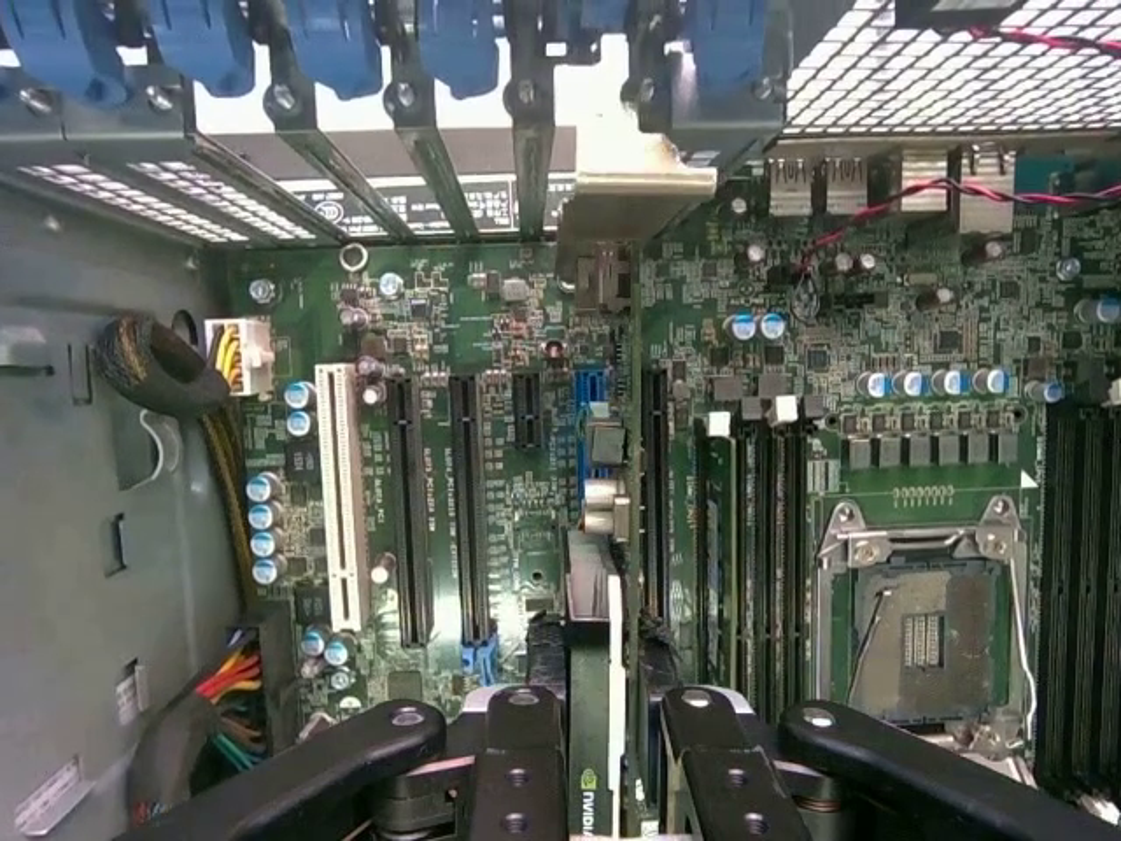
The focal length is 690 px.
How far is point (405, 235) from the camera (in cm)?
21.6
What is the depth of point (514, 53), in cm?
11.5
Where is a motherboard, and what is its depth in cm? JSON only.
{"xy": [796, 430], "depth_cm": 22.3}
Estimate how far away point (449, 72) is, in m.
0.107
